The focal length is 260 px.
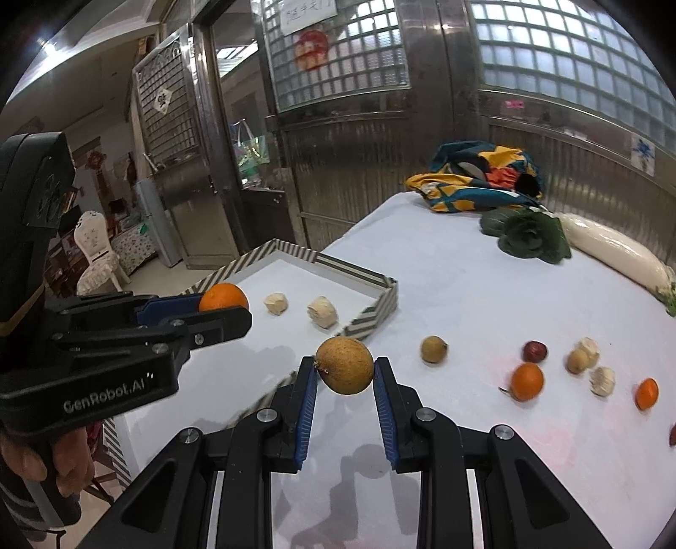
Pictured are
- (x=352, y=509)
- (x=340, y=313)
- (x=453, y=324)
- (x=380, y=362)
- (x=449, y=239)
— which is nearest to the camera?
(x=380, y=362)

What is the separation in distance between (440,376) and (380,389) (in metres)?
0.136

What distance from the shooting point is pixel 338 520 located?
129 millimetres

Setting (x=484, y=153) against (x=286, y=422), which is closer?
(x=286, y=422)

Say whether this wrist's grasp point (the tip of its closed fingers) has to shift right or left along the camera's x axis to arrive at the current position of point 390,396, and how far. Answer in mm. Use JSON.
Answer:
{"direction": "right", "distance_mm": 17}

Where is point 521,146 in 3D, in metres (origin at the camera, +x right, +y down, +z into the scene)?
(0.447, -0.378, 0.439)

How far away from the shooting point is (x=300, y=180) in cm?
108.2

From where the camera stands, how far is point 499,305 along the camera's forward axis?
10.45 inches

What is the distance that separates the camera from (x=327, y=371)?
0.111 metres

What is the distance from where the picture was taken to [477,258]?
34.4 centimetres

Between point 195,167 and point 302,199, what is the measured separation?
107.5cm

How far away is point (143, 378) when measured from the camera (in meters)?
0.064

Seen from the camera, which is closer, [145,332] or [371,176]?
[145,332]

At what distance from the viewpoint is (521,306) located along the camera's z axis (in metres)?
0.258

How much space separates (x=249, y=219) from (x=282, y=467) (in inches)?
80.17

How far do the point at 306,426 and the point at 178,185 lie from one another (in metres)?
2.271

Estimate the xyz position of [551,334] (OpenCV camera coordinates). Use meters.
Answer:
(0.235, 0.038, 0.217)

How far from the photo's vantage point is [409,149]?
0.669m

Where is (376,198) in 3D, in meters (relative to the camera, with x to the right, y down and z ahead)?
(0.132, -0.362, 0.872)

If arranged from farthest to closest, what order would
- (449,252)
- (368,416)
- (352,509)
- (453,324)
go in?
(449,252) → (453,324) → (368,416) → (352,509)

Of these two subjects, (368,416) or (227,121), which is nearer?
(368,416)

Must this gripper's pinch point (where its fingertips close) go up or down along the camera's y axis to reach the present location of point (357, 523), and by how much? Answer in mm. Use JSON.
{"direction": "down", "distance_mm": 112}

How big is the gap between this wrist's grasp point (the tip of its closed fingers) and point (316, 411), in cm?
9.4

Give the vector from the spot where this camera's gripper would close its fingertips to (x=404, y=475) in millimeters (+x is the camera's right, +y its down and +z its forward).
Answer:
(45, 88, 21)

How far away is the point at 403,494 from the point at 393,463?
4.50 inches

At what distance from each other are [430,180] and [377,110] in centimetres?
37.3

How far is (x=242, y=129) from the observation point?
56.18 inches
